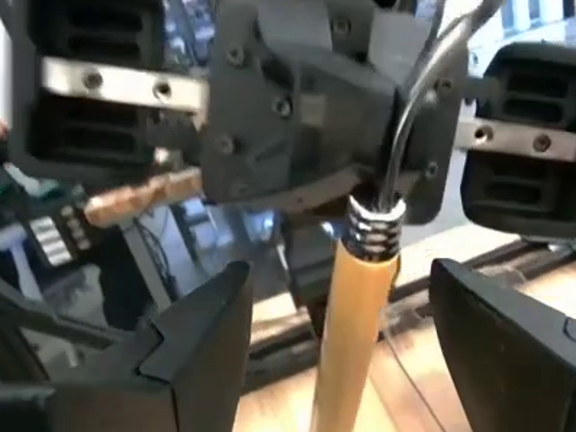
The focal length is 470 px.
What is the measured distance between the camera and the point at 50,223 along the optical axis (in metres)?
1.616

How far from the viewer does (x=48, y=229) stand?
161.8 centimetres

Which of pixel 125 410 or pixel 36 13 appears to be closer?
pixel 125 410

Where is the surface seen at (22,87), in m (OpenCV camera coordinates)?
(-0.074, -0.036, 0.133)

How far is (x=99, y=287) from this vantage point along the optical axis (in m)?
1.769

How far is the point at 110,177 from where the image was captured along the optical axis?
0.144 meters

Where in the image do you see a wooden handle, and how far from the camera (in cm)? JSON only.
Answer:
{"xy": [353, 326], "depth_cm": 9.3}

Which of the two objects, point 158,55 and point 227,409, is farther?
point 158,55

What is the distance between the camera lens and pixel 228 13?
122mm

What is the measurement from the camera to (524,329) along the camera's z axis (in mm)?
75

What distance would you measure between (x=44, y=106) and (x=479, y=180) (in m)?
0.141

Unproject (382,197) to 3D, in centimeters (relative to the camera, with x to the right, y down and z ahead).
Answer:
(1.6, -0.3, 8.1)

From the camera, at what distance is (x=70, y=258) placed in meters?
1.668

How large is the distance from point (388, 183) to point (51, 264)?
5.889 ft

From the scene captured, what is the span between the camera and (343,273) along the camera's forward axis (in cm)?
8.9

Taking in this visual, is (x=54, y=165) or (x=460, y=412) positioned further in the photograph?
(x=460, y=412)

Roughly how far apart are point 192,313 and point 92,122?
0.094 m

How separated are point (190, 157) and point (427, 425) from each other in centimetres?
46.2
